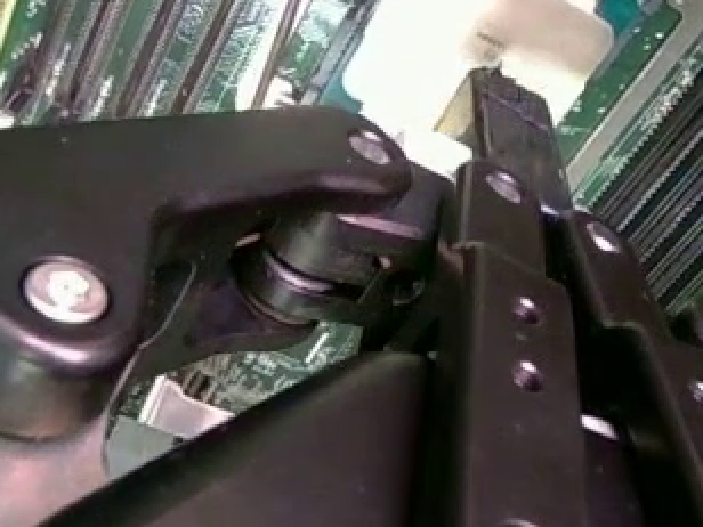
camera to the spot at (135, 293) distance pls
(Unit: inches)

3.1

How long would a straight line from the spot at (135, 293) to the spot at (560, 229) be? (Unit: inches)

2.7

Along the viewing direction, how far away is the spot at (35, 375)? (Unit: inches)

2.7

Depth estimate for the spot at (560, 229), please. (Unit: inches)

4.9

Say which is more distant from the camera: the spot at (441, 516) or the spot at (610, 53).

spot at (610, 53)

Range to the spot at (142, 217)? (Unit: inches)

3.4

